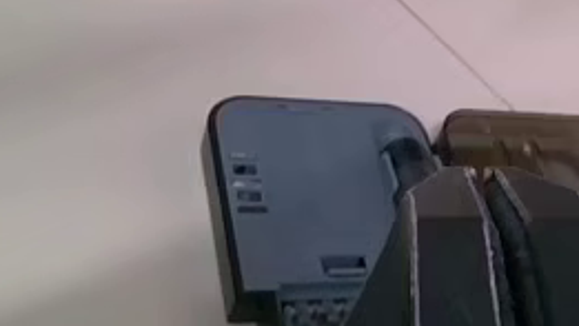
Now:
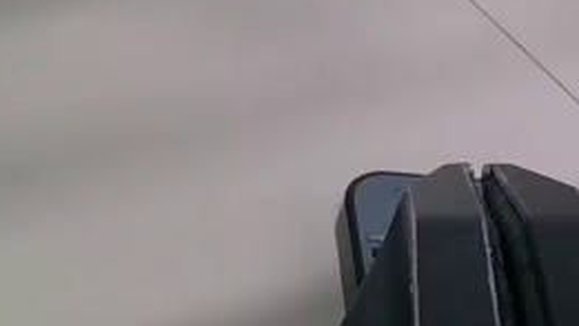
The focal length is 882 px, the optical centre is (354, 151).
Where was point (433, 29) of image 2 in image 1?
out of view
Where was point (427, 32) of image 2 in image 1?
out of view
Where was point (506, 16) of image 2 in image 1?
out of view
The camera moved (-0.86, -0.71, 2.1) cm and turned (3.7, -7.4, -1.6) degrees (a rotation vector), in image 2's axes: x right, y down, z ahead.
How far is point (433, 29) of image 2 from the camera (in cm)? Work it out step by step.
In image 1: out of view, so can't triangulate
Depth: about 38.8 cm
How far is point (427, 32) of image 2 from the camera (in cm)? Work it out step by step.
In image 1: out of view, so can't triangulate
Depth: about 38.5 cm
